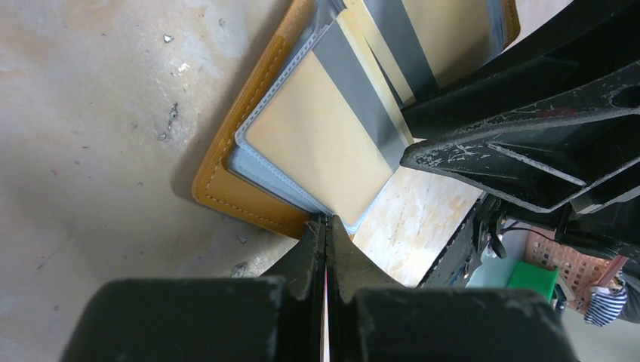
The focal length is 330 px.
Which one is closer up, pixel column 441, row 267 or pixel column 226, row 48?
Answer: pixel column 226, row 48
Which is the far one, pixel column 177, row 93 or pixel column 466, row 150?
Answer: pixel column 466, row 150
For this image, determine the depth of pixel column 243, row 216.
Answer: 11.6 centimeters
distance camera pixel column 545, row 91
Answer: 14.3 centimeters
please estimate depth for pixel column 317, row 179
Answer: 13.6 centimeters
For the log: distance between pixel column 441, row 267 and pixel column 226, row 48?
Answer: 30.4 centimeters
